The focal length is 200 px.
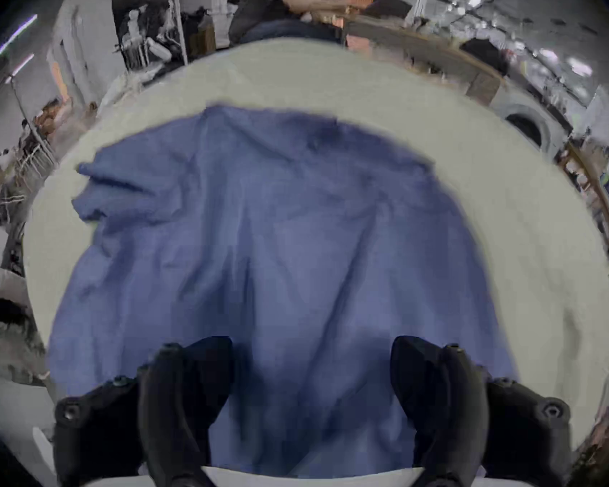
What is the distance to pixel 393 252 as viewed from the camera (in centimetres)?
13.8

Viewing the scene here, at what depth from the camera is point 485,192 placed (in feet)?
0.566

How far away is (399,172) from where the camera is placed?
0.554ft

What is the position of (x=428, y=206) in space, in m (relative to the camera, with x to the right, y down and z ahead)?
(0.107, -0.033, 0.155)

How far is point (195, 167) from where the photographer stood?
0.156 m

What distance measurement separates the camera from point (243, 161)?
163 mm

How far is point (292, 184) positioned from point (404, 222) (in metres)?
0.094

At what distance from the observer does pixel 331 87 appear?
0.819 ft

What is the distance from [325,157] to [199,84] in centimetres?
29.1

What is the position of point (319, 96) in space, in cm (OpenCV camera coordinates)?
(1.9, -19.6, 22.8)

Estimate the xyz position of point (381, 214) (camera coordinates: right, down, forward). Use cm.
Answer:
(5.9, -2.3, 14.9)

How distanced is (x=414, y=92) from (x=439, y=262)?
37.9cm

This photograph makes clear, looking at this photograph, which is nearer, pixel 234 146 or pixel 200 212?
pixel 200 212

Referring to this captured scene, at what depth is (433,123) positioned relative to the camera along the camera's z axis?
23.3 cm

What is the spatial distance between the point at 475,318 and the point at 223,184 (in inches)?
8.76

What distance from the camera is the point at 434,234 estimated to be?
144 mm

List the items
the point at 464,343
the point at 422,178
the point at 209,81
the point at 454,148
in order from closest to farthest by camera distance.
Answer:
the point at 464,343, the point at 422,178, the point at 454,148, the point at 209,81

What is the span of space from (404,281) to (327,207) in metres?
0.076

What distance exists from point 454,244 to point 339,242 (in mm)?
99

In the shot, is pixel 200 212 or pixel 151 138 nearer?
pixel 200 212

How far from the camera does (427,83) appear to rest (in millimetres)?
373

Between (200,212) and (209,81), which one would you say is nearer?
(200,212)

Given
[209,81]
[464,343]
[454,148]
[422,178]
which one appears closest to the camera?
[464,343]
